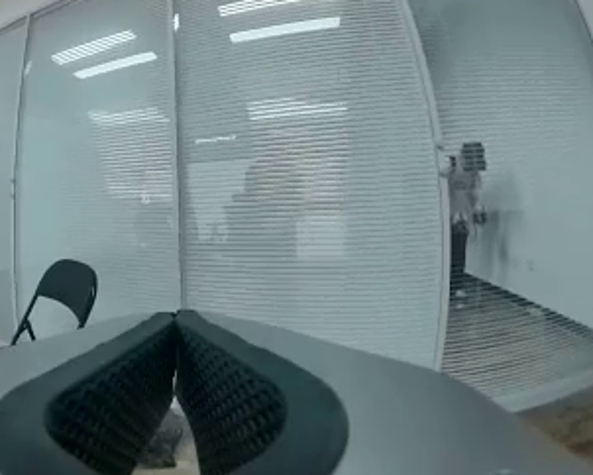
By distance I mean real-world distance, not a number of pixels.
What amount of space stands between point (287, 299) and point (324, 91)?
0.872m

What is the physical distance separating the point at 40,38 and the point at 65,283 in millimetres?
1587

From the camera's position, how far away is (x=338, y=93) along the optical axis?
1.185 m

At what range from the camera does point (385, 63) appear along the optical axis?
1173 millimetres

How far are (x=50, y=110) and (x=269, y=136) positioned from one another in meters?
1.264

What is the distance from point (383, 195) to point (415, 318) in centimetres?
51.4

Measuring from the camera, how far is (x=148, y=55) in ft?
3.716

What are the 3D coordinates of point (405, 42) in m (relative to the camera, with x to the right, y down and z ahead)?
(0.528, -0.789, 1.161)

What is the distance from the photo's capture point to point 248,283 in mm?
1278

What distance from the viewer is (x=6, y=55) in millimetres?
1081

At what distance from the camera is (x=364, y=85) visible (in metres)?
1.182

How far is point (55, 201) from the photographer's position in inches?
47.74

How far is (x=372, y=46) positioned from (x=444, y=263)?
3.051 feet

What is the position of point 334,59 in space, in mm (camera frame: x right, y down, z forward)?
(207, -730, 1169)

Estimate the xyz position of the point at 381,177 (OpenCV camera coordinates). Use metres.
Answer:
(0.345, -0.225, 1.226)

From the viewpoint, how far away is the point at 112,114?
116.4 centimetres

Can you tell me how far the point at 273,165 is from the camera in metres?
1.220

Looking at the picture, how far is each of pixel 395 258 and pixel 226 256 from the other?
681mm
